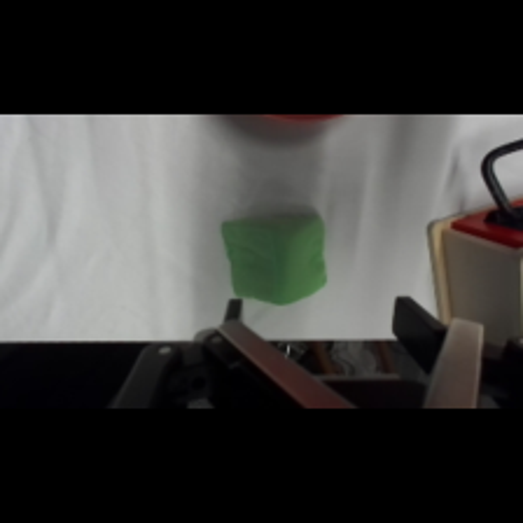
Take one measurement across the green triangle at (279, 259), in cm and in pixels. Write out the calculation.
Real span ≈ 9.4 cm
Edges: (230, 265), (323, 255)
Span in the image = √((323 - 230)² + (265 - 255)²) = 94 px
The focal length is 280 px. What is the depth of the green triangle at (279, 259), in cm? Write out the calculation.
Depth = focal length · real span / span in the image = 280 · 9.4 / 94 = 28.0 cm
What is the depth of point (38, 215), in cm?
27.2
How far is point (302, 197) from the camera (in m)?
0.279
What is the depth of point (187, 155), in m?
0.261
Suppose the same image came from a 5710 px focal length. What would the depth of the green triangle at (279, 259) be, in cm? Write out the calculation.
Depth = focal length · real span / span in the image = 5710 · 9.4 / 94 = 571.0 cm
